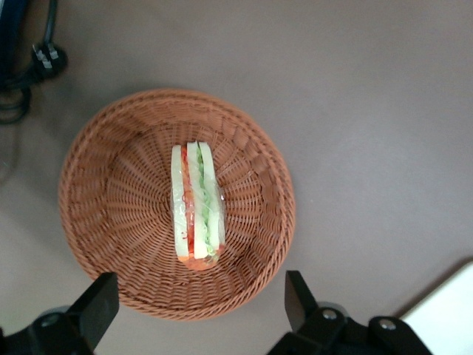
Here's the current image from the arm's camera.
Distance the end effector must still advance to draw level with the sandwich at (196,201)? Reply in plain English.
I'd say 0.145 m.

In the image from the wrist camera, what shift lines the gripper up on the sandwich at (196,201)? Reply in plain English.
Jog 0.031 m left and 0.007 m up.

What's the horizontal offset of the basket at (111,200) from the tool tip in this view? Reply in plain English.
0.163 m left, more or less.

